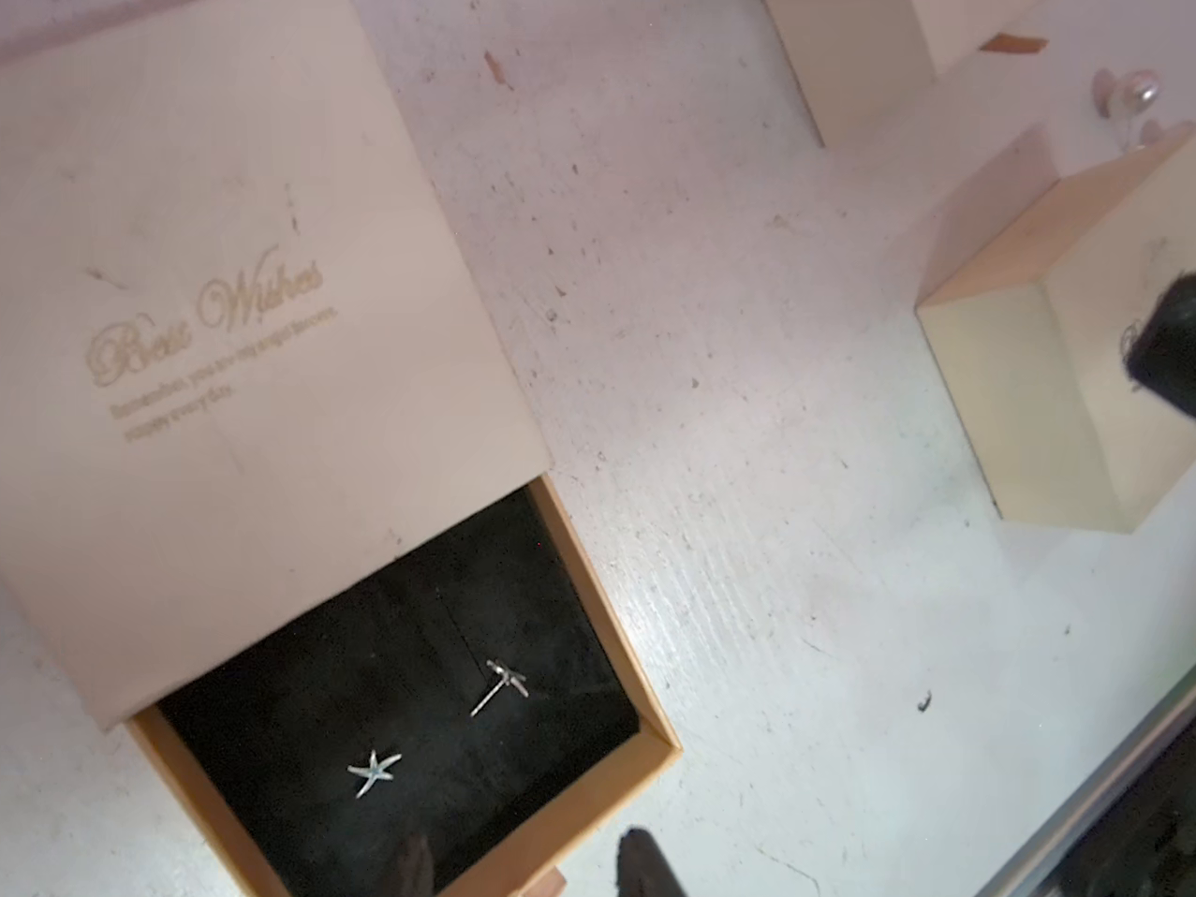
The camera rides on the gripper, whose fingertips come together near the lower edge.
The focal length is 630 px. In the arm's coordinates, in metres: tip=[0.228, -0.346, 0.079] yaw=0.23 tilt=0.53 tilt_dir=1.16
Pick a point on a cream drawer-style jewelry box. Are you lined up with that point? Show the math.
Cream drawer-style jewelry box: pixel (126, 257)
Going straight down, the gripper lands at: (442, 747)
Gap right in the picture ≈ -0.055 m
Gap up in the picture ≈ 0.089 m
Picture right, in the arm's axes = (cos(yaw), sin(yaw)) = (cos(0.23), sin(0.23)) = (0.974, 0.228)
Picture up, in the arm's axes = (-sin(yaw), cos(yaw)) = (-0.228, 0.974)
Move = gap right * picture right + gap up * picture up = -0.055 * (0.974, 0.228) + 0.089 * (-0.228, 0.974) = (-0.074, 0.074) m
Goal = tip + move = (0.228, -0.346) + (-0.074, 0.074) = (0.154, -0.272) m
Length of the move = sqrt((-0.074)^2 + 0.074^2) = 0.105 m
Lined up (within 0.02 m)? 0.105 >= 0.02, so no
